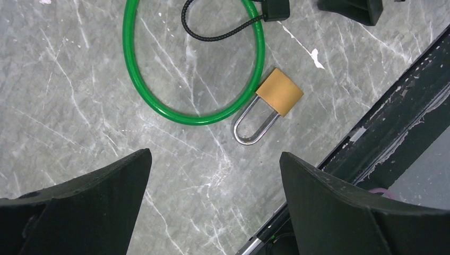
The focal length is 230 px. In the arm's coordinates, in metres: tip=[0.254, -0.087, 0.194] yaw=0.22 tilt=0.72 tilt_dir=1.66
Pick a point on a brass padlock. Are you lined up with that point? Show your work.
Brass padlock: pixel (278, 91)
Spot straight below the gripper: (207, 119)
Gap right in the picture ≈ 0.099 m
Gap up in the picture ≈ 0.039 m
Picture right, in the arm's axes = (cos(yaw), sin(yaw)) = (cos(0.22), sin(0.22)) = (0.976, 0.218)
Picture up, in the arm's axes = (-sin(yaw), cos(yaw)) = (-0.218, 0.976)
Move = gap right * picture right + gap up * picture up = 0.099 * (0.976, 0.218) + 0.039 * (-0.218, 0.976) = (0.088, 0.060) m
New position = tip + move = (0.254, -0.087) + (0.088, 0.060) = (0.342, -0.027) m
Length of the move = sqrt(0.088^2 + 0.060^2) = 0.107 m
Lined up (within 0.02 m)? 0.107 >= 0.02, so no
